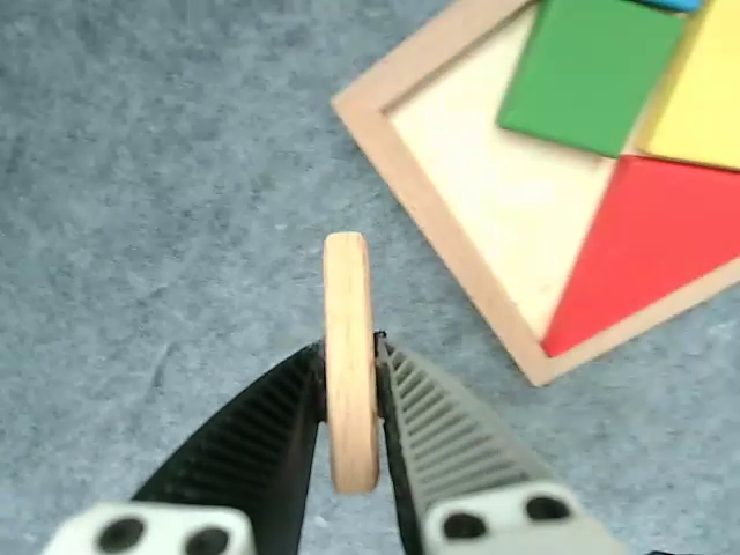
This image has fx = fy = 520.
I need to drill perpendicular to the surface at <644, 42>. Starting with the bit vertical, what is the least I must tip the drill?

1 degree.

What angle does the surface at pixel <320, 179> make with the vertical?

90 degrees.

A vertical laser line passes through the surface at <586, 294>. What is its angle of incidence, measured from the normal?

2 degrees.

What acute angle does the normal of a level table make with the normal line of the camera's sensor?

29 degrees.

